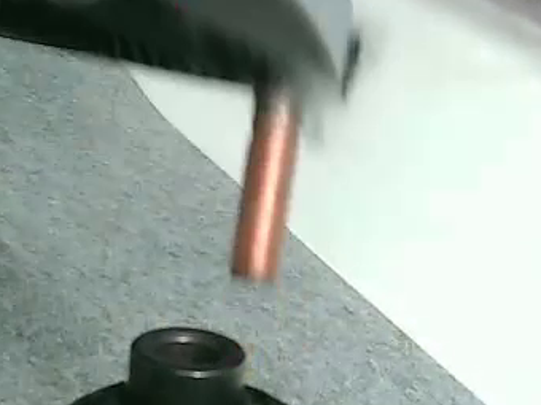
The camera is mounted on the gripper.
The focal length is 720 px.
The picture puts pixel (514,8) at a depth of 0.486m.
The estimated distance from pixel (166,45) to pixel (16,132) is 0.404m.
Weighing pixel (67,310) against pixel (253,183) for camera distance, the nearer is pixel (253,183).
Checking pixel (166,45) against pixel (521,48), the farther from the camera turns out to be pixel (521,48).
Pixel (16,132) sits 0.498m from the camera.
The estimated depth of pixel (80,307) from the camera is 0.363m.
